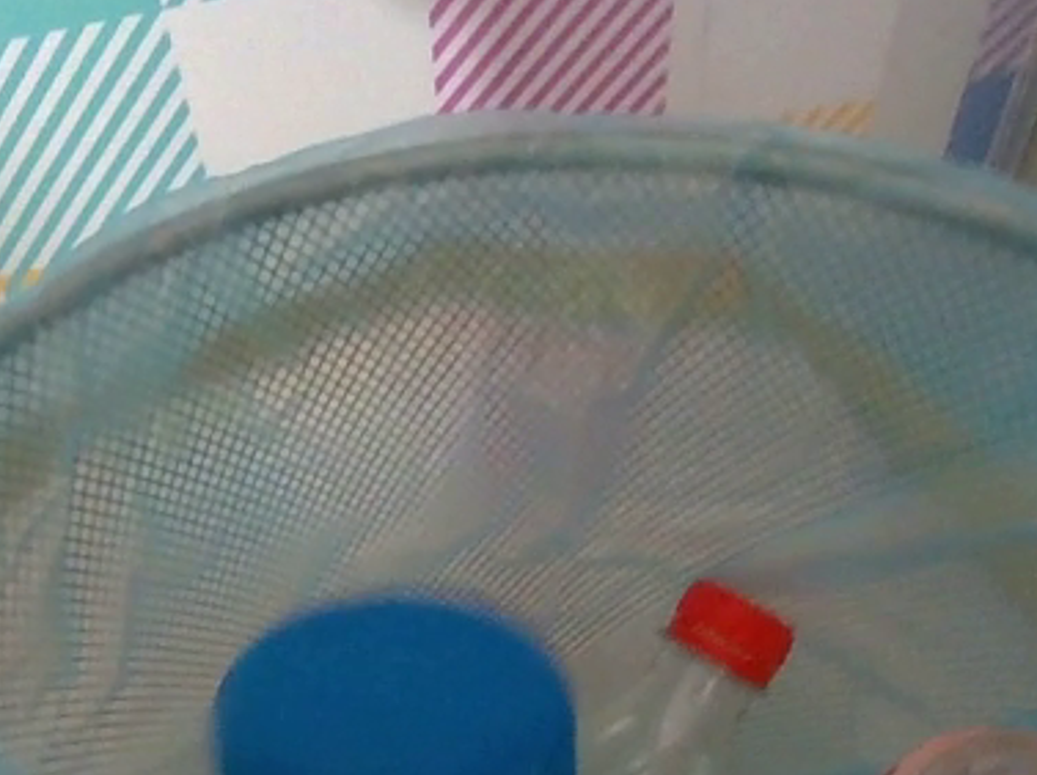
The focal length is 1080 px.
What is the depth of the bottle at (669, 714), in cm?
27.7
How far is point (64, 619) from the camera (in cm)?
22.7
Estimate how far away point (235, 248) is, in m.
0.226
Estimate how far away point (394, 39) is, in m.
0.373
